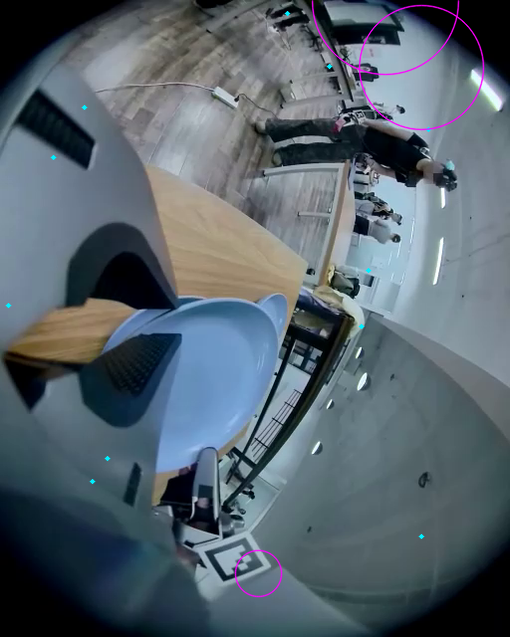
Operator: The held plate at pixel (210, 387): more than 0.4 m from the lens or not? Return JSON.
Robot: {"answer": false}
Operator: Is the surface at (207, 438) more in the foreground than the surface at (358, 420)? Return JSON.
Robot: {"answer": true}
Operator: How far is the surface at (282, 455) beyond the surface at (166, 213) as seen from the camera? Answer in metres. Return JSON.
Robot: {"answer_m": 4.35}
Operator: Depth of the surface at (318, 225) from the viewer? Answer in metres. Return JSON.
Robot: {"answer_m": 2.47}
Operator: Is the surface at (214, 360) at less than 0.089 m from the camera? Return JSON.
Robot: {"answer": false}
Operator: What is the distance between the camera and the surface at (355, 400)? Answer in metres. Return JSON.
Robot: {"answer_m": 4.85}
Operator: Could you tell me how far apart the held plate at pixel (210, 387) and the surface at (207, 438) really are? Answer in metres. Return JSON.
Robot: {"answer_m": 0.09}
